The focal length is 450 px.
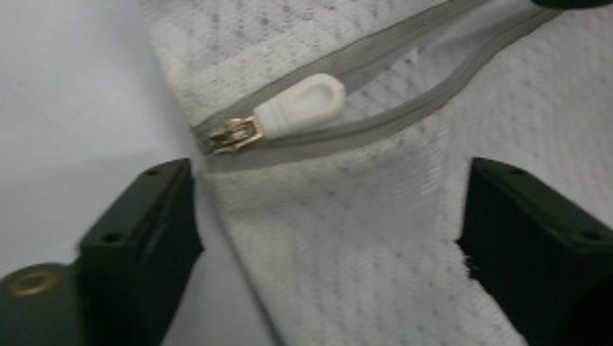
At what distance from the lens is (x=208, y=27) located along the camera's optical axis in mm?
120

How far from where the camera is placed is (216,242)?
115mm

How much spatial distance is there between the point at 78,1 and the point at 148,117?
0.04m

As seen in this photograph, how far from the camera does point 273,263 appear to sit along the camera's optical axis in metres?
0.12

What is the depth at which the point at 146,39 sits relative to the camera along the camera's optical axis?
119mm

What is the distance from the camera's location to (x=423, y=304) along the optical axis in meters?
0.13

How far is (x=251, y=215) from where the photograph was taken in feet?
0.39

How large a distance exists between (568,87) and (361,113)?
0.280ft

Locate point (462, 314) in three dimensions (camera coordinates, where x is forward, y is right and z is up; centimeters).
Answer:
(13.2, 4.5, -4.1)

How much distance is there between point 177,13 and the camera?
0.390ft

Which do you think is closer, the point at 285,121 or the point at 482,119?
the point at 285,121

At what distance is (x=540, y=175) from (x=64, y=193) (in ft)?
0.47

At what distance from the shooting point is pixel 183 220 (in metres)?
0.08

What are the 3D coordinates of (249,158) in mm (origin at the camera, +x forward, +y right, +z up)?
(118, -15, 4)

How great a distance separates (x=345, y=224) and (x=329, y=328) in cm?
2.8

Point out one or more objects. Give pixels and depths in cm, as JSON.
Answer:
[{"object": "grey zip", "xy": [425, 101], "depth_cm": 13.9}]

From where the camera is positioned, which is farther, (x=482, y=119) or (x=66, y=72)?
(x=482, y=119)

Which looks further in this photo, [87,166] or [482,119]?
[482,119]
